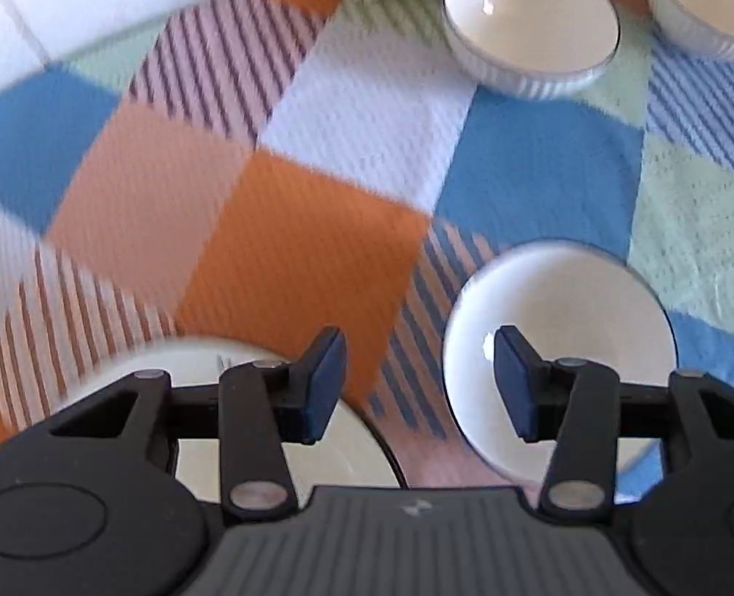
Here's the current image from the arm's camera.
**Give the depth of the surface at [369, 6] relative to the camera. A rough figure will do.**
37 cm.

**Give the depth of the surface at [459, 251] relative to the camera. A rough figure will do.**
31 cm.

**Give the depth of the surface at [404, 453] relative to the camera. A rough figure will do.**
29 cm.

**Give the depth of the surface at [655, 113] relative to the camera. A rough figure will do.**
34 cm.

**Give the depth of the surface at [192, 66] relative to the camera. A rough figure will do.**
35 cm.

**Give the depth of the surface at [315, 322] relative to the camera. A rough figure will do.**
31 cm.

